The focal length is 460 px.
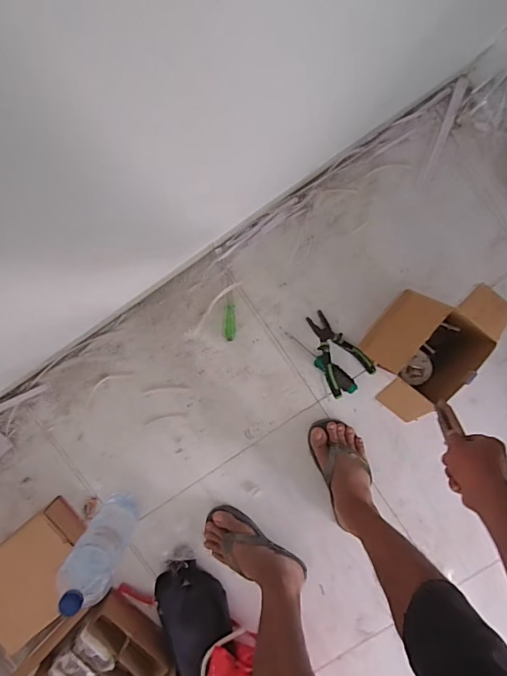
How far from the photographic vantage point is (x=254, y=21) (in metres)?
0.699

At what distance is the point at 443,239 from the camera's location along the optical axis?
0.934m

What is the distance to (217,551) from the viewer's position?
37.12 inches

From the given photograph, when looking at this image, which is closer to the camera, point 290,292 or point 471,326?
point 471,326

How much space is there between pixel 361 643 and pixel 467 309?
0.748m

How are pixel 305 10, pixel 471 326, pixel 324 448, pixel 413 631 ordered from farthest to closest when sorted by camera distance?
1. pixel 324 448
2. pixel 471 326
3. pixel 305 10
4. pixel 413 631

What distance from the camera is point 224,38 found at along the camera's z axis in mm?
697

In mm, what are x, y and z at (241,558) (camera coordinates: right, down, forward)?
(-24, 429, 875)

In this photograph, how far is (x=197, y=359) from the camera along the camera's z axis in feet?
3.077

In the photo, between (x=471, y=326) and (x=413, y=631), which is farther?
(x=471, y=326)

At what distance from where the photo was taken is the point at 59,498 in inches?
35.95

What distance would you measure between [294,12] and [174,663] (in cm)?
116.7

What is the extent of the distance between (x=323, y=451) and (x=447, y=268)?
436 mm

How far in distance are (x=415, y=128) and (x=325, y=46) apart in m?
0.263

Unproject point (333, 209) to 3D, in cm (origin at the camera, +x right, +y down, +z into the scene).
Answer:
(15.2, -24.6, 90.7)

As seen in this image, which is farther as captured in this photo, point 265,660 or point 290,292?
point 290,292

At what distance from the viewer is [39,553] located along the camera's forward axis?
3.111 feet

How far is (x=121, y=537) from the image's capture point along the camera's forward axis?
0.854m

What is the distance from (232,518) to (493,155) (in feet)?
2.799

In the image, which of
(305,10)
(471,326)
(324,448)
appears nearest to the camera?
(305,10)

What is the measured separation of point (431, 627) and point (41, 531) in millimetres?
773

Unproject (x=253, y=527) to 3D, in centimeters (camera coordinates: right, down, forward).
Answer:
(-0.1, 37.3, 89.2)

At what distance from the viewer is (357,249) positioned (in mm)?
933
